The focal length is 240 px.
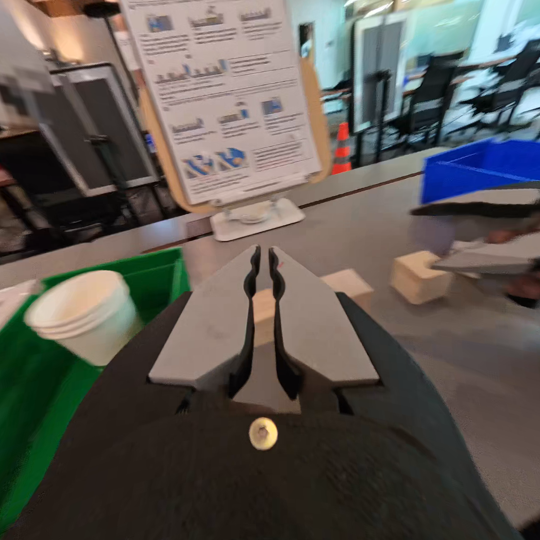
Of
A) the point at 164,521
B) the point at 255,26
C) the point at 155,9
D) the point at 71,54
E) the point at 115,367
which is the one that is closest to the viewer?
the point at 164,521

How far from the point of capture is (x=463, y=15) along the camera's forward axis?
4.756 meters

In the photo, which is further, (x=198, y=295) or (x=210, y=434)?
(x=198, y=295)

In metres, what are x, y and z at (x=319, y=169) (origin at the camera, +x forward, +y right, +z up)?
(0.505, 0.105, 0.215)

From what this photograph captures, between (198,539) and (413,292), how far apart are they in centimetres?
36.9

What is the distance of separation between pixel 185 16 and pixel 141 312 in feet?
1.665

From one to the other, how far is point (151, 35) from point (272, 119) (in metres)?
0.234

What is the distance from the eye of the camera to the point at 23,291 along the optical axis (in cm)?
51.3

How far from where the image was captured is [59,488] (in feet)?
0.146

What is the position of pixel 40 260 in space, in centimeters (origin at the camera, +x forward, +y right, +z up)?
(61.7, -61.1, 2.6)

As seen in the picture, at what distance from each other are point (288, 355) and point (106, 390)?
0.162 feet

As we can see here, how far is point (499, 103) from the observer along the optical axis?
112.84 inches

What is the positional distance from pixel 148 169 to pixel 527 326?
950 mm

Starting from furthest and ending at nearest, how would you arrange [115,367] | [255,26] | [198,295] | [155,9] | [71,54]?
[71,54], [255,26], [155,9], [198,295], [115,367]

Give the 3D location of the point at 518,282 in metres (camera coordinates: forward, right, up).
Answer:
(0.237, 0.245, -0.012)

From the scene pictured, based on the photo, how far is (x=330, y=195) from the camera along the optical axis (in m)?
0.680

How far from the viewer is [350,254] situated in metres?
0.458

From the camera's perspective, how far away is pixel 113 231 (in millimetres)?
2411

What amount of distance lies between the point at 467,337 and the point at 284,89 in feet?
1.670

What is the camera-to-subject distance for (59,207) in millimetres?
1768

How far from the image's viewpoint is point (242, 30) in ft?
1.374

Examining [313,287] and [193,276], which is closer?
[313,287]

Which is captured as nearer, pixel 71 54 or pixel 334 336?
pixel 334 336
